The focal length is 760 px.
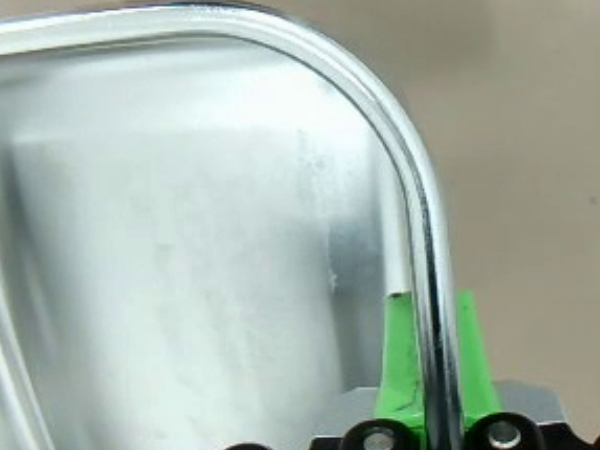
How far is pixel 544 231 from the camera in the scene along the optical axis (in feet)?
1.140

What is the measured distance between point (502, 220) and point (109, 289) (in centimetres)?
19.3

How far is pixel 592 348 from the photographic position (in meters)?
0.359

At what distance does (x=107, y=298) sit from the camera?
0.242 metres

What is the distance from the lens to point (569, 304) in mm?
355

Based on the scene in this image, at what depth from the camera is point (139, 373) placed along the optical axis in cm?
25.1

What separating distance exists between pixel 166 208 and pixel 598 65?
0.208 meters

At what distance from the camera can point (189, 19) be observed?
0.415 feet

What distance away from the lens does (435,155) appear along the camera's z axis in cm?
34.9

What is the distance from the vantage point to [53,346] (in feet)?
0.832

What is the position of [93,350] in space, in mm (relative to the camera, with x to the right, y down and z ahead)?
(-71, 43, 251)

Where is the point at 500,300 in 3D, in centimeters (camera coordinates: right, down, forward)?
(9.7, 3.8, 36.3)

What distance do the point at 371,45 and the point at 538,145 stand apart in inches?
3.55

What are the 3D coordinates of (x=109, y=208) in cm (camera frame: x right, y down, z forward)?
(-5.8, -0.5, 22.8)

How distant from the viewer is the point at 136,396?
25.4 centimetres
